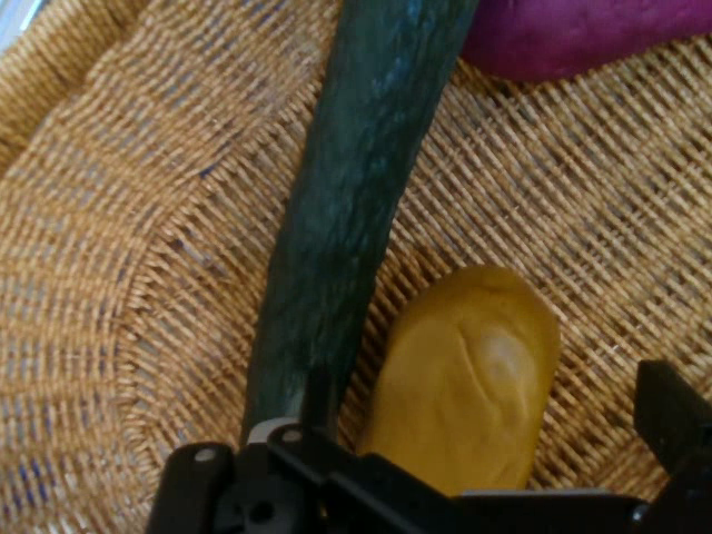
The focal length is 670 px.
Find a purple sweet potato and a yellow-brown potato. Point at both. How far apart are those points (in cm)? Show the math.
Purple sweet potato: at (579, 33), depth ≈ 20.6 cm
Yellow-brown potato: at (473, 379), depth ≈ 18.5 cm
Difference across the image ≈ 10.8 cm
Depth difference = 20.6 - 18.5 = 2.1 cm
Straight-line distance = √(difference across the image² + depth difference²) = √(10.8² + 2.1²) = 11.0 cm
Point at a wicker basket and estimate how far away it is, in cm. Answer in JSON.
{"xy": [100, 279], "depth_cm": 25.8}
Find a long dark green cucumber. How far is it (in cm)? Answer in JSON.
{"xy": [356, 189], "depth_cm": 20.1}
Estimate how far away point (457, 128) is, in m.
0.247
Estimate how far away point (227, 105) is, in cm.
25.1
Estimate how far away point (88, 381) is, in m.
0.257
